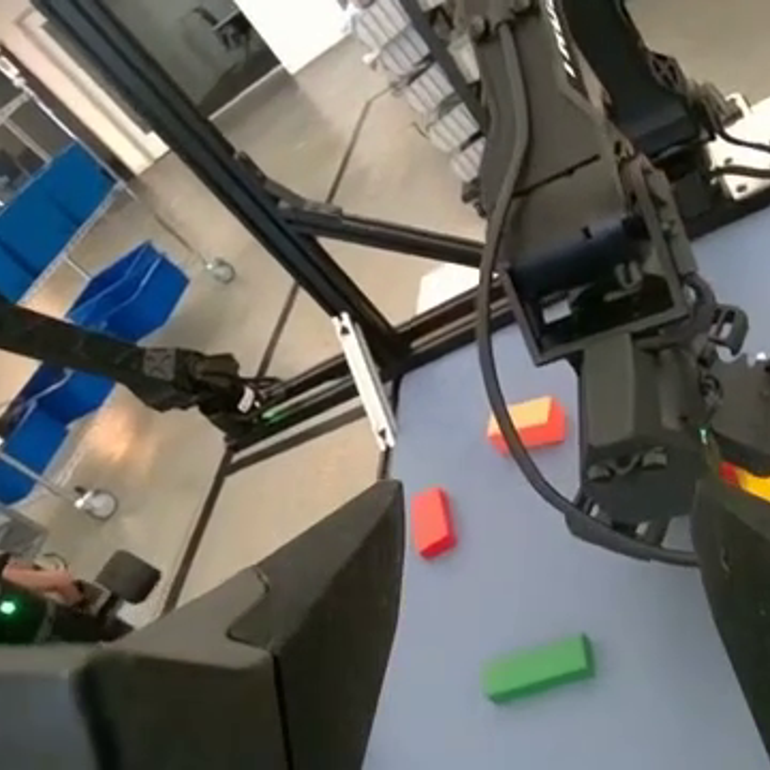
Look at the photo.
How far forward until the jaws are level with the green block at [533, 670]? It's 260 mm.
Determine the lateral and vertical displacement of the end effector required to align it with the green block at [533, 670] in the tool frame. You'd move 23 mm to the right and 273 mm down.
